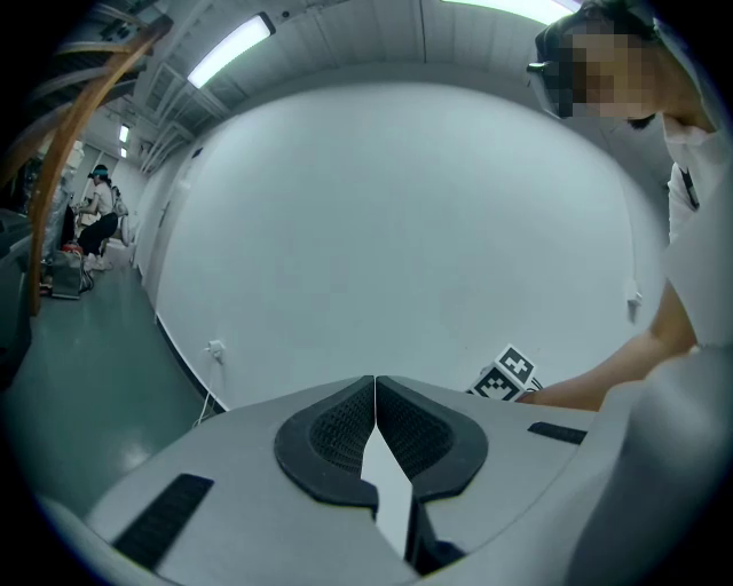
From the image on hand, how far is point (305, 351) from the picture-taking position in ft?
1.842

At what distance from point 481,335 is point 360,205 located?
56.8 cm

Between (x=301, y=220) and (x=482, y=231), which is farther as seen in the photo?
(x=301, y=220)

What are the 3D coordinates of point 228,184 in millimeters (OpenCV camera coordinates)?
(-838, -641, 762)

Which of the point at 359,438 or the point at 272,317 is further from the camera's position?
the point at 272,317

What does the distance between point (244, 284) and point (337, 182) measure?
56.7cm

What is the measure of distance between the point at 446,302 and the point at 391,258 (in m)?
0.211

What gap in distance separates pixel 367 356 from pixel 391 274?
264 mm

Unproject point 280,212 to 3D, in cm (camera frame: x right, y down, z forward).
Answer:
(-37.0, -33.2, 63.4)

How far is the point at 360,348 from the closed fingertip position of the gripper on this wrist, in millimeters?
430

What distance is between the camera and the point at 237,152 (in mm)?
792

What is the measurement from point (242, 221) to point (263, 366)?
26.49 inches

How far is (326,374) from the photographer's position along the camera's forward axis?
1.764 ft

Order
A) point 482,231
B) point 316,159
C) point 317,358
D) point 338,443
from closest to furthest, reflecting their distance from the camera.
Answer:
1. point 338,443
2. point 482,231
3. point 317,358
4. point 316,159

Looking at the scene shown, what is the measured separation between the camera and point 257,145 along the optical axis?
744 mm

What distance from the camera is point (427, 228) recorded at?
19.76 inches

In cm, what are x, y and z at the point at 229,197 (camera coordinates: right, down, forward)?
(-78.1, -53.2, 74.2)

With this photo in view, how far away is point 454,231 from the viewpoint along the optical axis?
0.483 meters

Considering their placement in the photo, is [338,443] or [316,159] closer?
[338,443]

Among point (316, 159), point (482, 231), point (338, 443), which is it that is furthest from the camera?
point (316, 159)

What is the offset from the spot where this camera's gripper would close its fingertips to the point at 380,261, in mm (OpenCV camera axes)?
(28, -148, 418)

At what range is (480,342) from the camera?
444mm

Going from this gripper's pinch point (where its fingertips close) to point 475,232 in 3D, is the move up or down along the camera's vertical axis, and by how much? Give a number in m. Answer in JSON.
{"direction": "up", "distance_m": 0.236}

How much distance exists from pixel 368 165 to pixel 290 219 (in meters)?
0.365

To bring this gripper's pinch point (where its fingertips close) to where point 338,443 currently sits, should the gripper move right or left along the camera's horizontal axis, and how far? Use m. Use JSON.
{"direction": "left", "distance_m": 0.023}

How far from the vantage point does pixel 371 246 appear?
0.537 m

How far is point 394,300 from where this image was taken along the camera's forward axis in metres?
0.509
